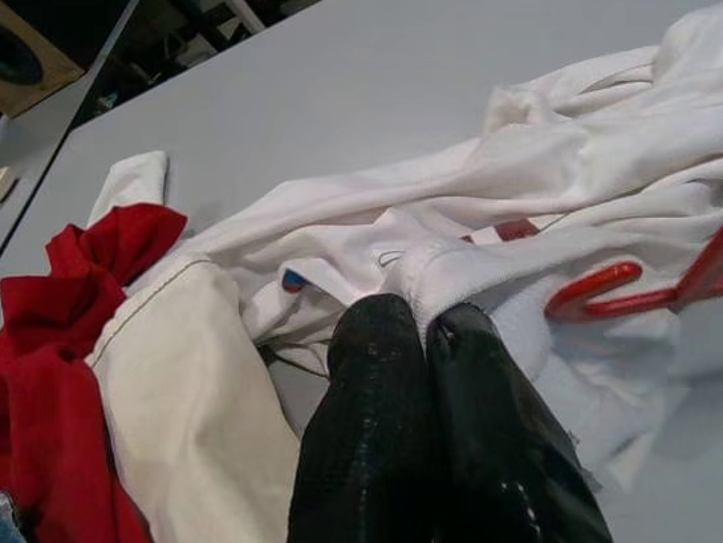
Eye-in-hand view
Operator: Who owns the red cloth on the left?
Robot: The photo can't show who owns the red cloth.
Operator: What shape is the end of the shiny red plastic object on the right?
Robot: Curved like a hook
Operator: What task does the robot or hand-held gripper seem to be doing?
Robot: Handling clothes on a table
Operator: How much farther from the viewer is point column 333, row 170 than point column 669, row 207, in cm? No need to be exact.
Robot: 16 centimeters
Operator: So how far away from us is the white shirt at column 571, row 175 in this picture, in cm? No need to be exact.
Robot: 22 centimeters
